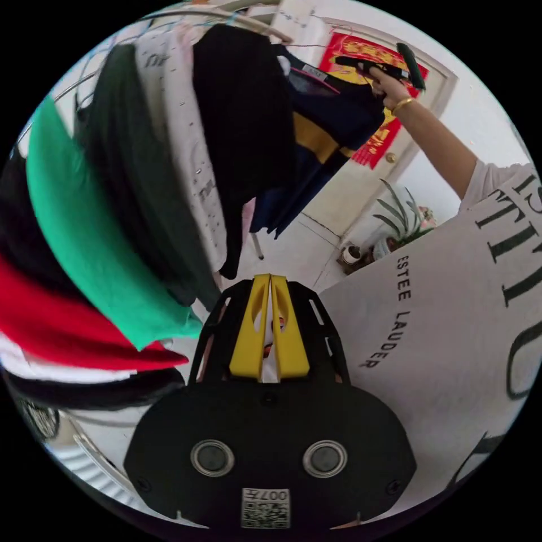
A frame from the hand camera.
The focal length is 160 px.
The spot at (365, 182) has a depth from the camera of 1.0 m.
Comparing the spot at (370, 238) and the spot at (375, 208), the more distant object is the spot at (370, 238).
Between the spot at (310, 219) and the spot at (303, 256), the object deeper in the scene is the spot at (310, 219).
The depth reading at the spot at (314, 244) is 1.5 m.
